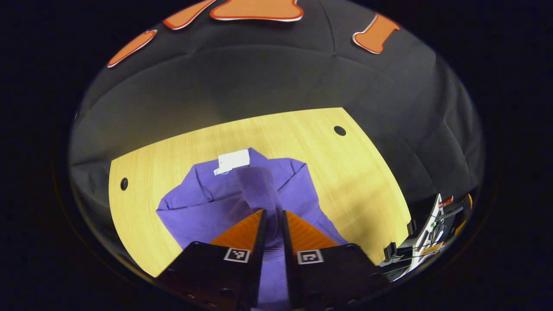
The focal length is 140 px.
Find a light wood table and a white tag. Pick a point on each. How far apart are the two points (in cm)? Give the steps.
Light wood table: pixel (345, 172), depth ≈ 41.7 cm
White tag: pixel (233, 160), depth ≈ 39.6 cm
Difference across the image ≈ 36.0 cm
Depth difference = 41.7 - 39.6 = 2.1 cm
Distance = √(difference across the image² + depth difference²) = √(36.0² + 2.1²) = 36.1 cm
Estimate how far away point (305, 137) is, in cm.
48.1
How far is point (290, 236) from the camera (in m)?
0.092
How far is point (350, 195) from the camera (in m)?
0.374
